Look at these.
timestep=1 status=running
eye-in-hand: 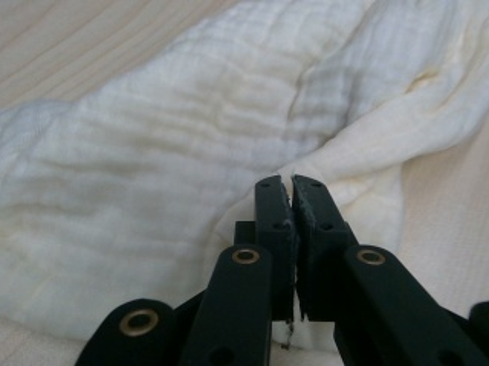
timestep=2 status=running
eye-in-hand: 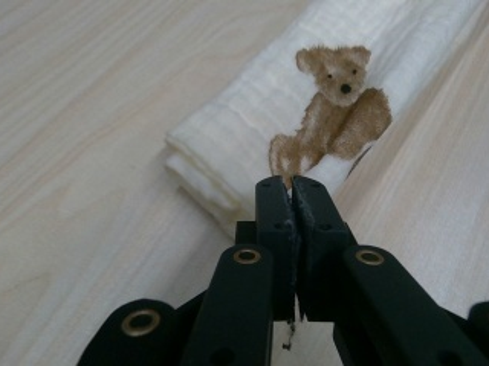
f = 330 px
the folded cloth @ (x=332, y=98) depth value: 14.2 cm.
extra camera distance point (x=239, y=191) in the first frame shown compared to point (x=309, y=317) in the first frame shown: 4.9 cm.
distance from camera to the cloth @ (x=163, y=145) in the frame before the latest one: 12.0 cm.
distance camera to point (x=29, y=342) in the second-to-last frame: 9.9 cm.
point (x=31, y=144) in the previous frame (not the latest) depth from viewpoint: 11.1 cm.
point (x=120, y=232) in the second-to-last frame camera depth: 11.6 cm.
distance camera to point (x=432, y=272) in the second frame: 12.5 cm.
